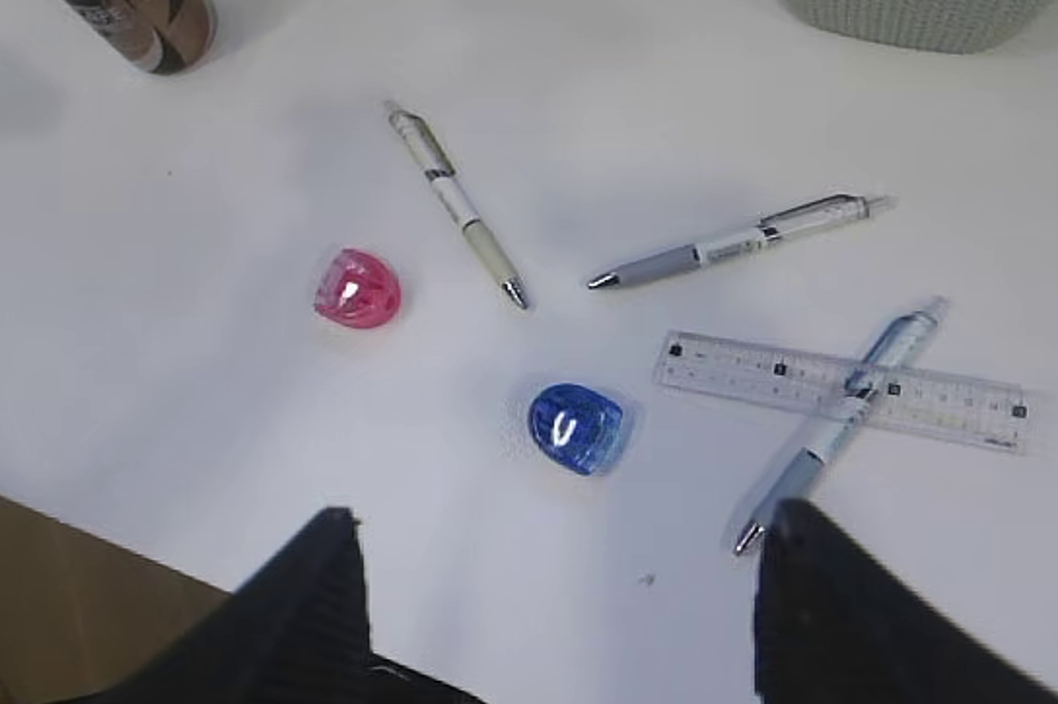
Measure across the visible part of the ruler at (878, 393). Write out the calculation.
Actual size ≈ 16.2 cm
Edges: (663, 352), (1032, 423)
Size in pixels = √((1032 - 663)² + (423 - 352)²) = 376 px
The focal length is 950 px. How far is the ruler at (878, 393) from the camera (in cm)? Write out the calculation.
Distance = focal length · actual size / size in pixels = 950 · 16.2 / 376 = 40.9 cm
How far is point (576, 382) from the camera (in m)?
0.461
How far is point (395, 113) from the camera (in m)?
0.523
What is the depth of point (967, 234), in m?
0.447
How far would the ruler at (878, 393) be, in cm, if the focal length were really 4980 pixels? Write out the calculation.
Distance = focal length · actual size / size in pixels = 4980 · 16.2 / 376 = 214.6 cm
